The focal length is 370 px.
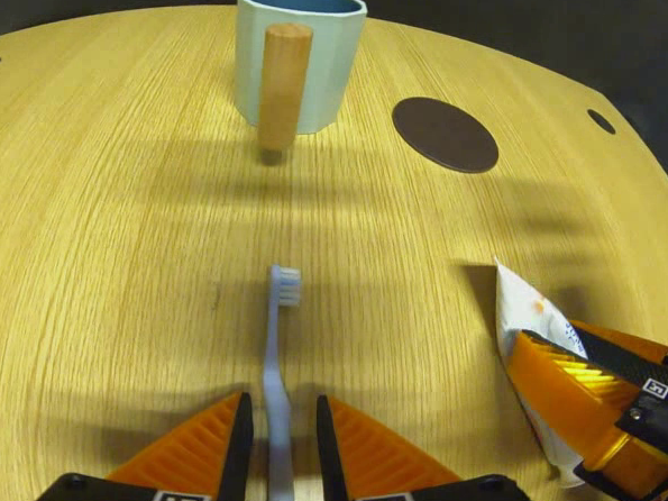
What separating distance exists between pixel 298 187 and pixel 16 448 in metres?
0.260

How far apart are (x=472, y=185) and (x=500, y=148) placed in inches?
3.17

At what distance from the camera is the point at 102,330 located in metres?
0.158

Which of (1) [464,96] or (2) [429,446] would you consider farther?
(1) [464,96]

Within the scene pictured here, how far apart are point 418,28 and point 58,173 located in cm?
47.5

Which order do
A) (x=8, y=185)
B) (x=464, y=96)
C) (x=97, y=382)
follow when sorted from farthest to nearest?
(x=464, y=96), (x=8, y=185), (x=97, y=382)

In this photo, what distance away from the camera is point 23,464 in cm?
10.5

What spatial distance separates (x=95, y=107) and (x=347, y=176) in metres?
0.228

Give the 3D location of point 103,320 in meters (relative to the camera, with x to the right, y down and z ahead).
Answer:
(-0.122, 0.044, 0.161)

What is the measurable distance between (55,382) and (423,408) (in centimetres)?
20.1

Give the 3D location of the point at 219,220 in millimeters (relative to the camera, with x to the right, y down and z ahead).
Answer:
(-69, -20, 207)

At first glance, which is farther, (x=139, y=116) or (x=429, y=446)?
(x=139, y=116)

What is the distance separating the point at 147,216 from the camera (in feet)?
0.649

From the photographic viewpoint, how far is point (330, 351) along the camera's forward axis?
0.182 meters

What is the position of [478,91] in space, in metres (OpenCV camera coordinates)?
(0.176, -0.206, 0.357)

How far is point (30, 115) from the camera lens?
221 millimetres

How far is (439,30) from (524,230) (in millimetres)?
355

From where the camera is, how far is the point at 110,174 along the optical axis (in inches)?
8.17

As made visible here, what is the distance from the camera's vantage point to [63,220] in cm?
18.3

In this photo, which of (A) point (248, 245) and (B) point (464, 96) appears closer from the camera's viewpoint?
(A) point (248, 245)

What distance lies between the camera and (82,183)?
7.85 inches

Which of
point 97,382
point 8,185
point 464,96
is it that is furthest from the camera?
point 464,96

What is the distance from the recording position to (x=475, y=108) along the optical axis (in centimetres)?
33.6
